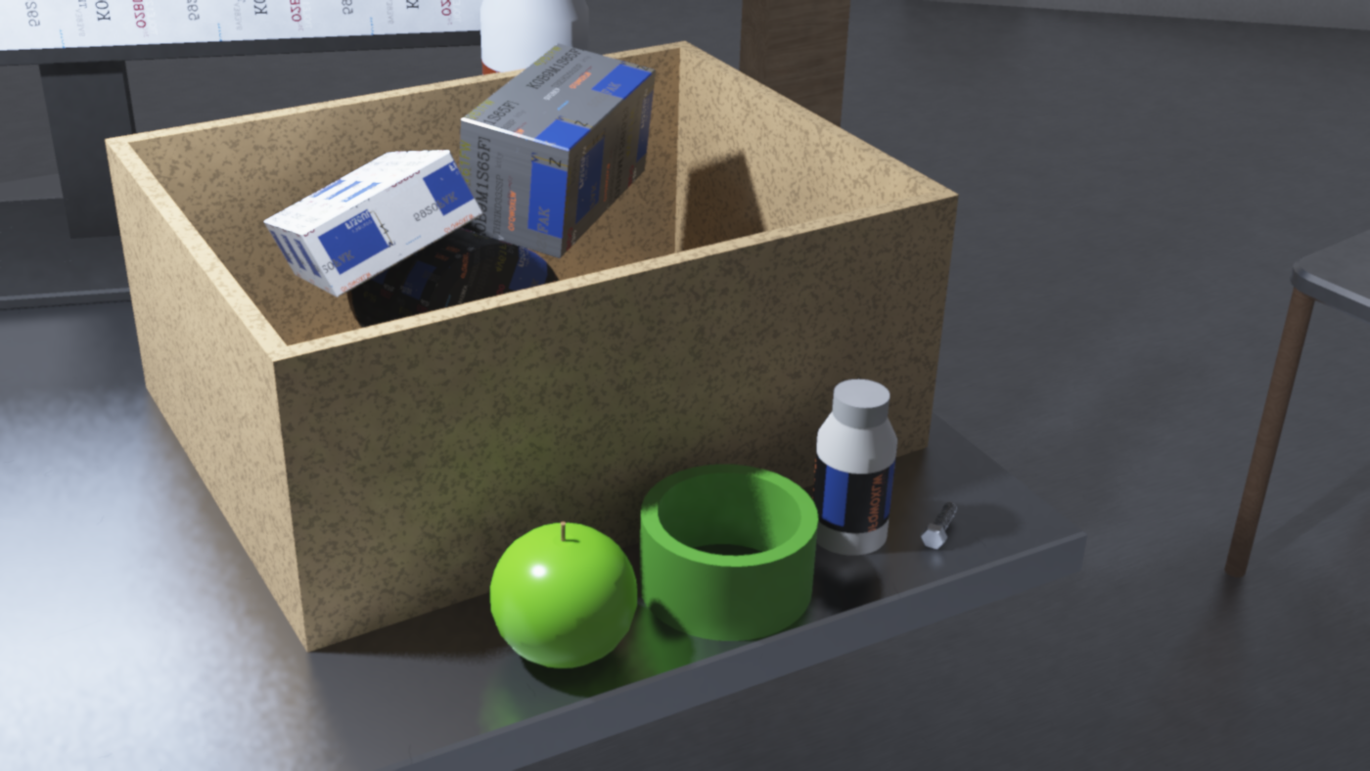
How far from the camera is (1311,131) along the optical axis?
11.899 feet

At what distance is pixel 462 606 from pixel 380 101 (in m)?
0.35

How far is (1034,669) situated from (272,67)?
2546 mm

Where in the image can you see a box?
(556, 147)

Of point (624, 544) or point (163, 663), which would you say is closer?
point (163, 663)

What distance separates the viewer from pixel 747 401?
2.946 feet

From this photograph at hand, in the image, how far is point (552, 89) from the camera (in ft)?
3.17

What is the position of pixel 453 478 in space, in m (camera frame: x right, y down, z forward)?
(-0.117, 0.047, 0.814)

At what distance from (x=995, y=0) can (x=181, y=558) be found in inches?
151.45

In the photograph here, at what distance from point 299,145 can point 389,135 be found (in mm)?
60

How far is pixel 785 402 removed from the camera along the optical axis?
0.91m

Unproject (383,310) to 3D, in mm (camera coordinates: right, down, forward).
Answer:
(-172, -43, 918)

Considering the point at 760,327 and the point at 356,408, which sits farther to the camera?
the point at 760,327

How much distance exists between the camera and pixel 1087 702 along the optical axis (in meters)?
1.96

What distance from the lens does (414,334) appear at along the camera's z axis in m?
0.76

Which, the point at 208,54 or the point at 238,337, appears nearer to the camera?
the point at 238,337

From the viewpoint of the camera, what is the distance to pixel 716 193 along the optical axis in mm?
1124

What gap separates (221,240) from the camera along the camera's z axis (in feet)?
3.29

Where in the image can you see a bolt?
(938,527)
